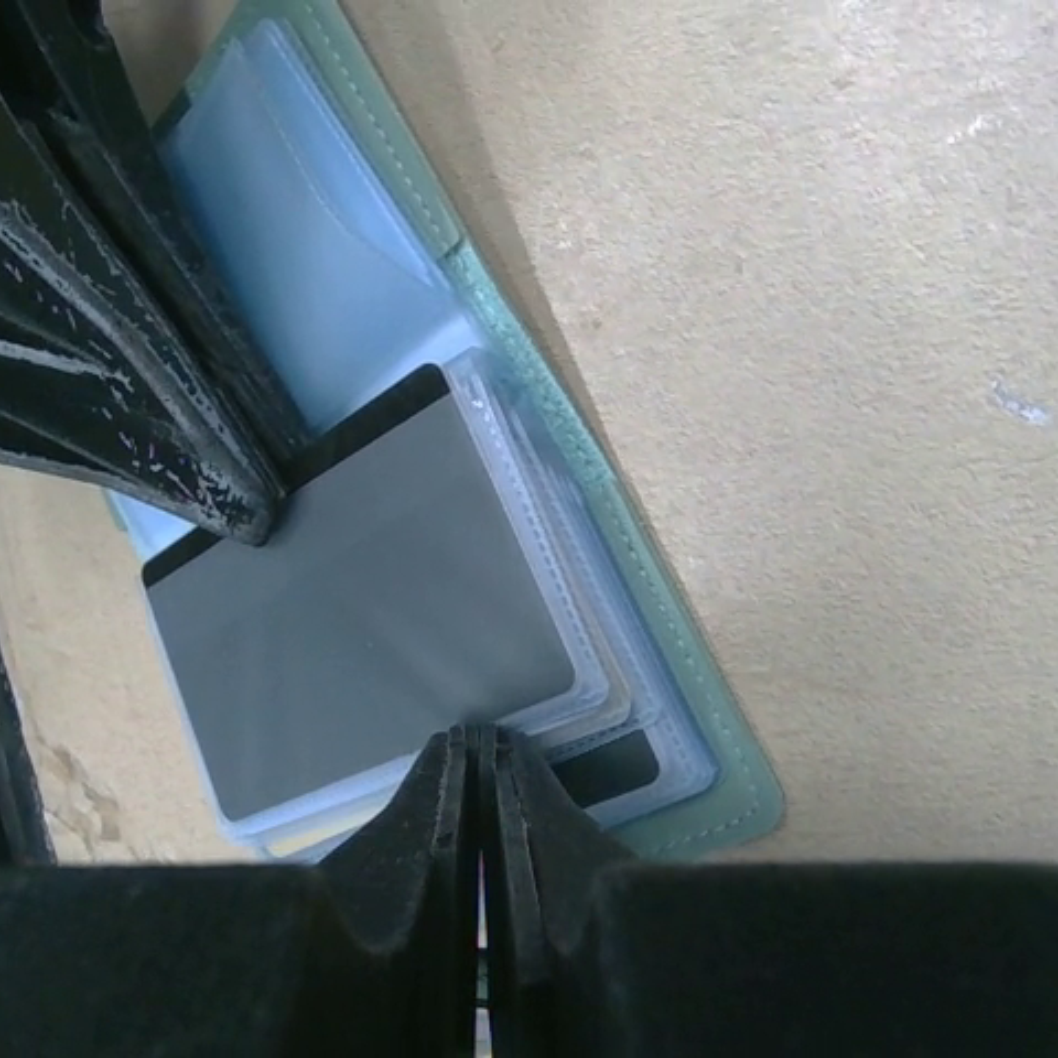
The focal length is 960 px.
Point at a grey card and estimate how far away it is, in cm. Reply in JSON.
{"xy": [360, 633], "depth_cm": 16.2}
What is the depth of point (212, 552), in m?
0.18
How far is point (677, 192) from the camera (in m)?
0.14
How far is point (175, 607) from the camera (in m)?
0.18
